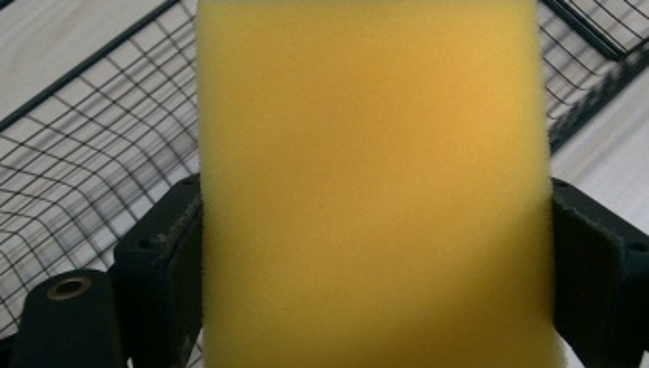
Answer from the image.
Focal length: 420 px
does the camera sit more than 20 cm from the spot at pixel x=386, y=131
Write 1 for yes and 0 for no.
0
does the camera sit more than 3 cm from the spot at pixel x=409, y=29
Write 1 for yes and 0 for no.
1
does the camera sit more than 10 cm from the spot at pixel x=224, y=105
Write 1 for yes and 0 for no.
0
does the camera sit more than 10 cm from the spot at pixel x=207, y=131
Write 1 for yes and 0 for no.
0
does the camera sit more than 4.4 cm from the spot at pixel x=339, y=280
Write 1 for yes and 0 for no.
1
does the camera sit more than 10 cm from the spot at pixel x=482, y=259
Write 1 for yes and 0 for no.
0
